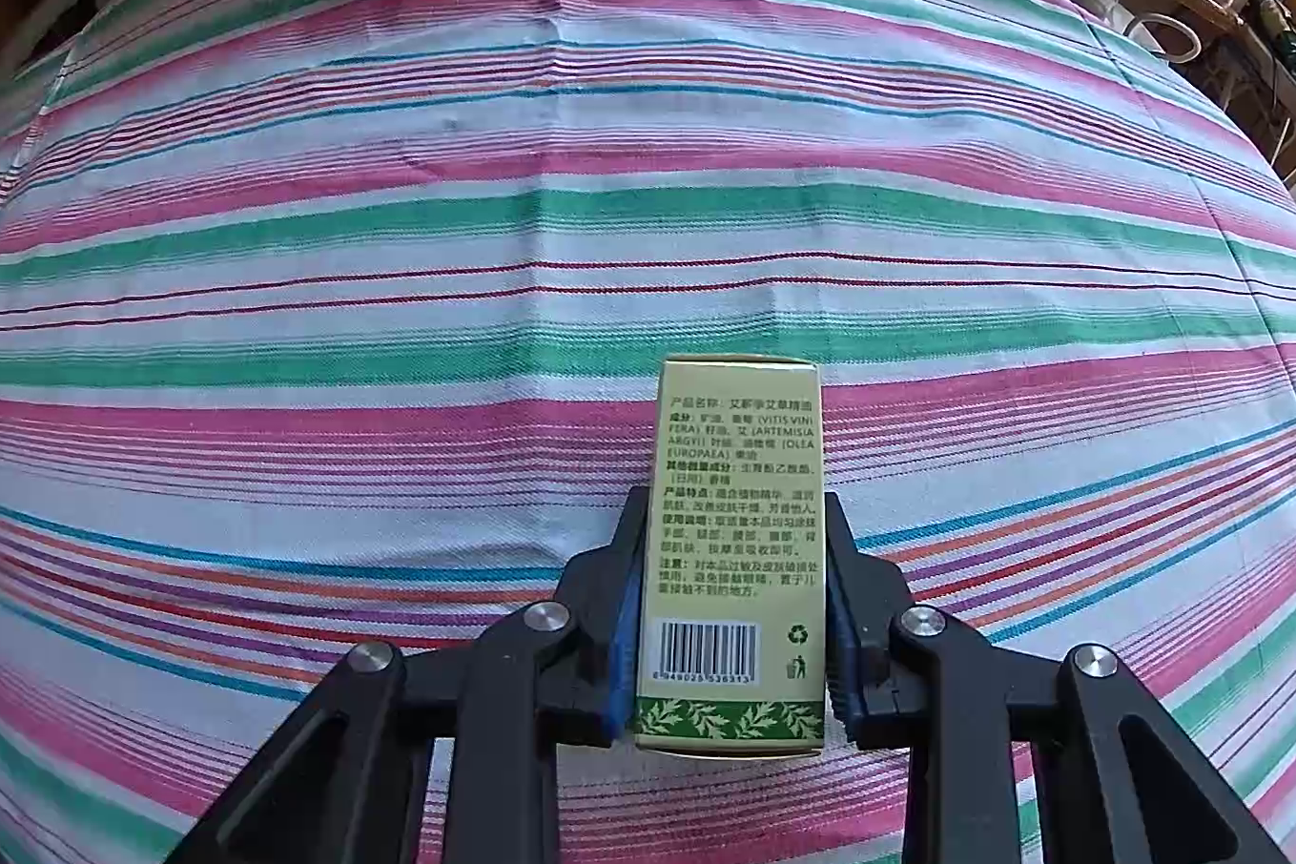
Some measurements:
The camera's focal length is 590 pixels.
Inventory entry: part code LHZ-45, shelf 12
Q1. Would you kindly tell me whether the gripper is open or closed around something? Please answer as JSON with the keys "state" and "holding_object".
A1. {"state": "closed", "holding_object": true}

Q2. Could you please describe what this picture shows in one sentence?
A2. A black gripper holds a light green box with Chinese text and a barcode above a colorful striped cloth.

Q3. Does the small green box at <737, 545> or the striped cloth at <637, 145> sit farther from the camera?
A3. The striped cloth

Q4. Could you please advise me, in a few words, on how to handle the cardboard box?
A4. Grip its sides gently, without crushing.

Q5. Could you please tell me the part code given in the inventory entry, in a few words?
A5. LHZ-45

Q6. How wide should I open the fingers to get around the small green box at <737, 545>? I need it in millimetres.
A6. ~30 mm

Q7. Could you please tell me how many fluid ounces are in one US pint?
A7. There are 16 US fluid ounces in one US pint.

